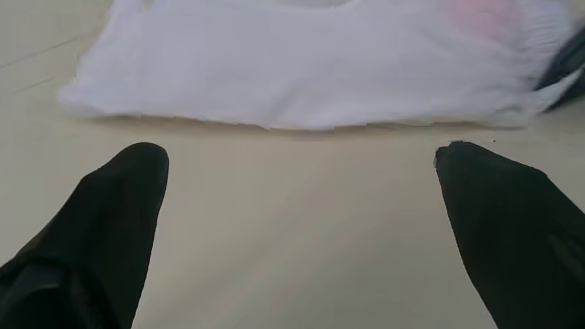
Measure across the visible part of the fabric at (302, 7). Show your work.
Actual size ≈ 33.4 cm
Opposite edges: (113, 7), (563, 7)
Apparent size = 563 − 113 = 450 px
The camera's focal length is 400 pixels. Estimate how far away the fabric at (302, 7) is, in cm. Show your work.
Distance from the camera = focal length × actual size / apparent size = 400 × 33.4 / 450 = 29.7 cm
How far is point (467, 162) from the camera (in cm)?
8.6
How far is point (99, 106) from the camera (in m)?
0.250
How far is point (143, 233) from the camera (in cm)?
8.0
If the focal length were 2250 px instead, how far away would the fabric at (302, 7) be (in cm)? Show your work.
Distance from the camera = focal length × actual size / apparent size = 2250 × 33.4 / 450 = 167.0 cm
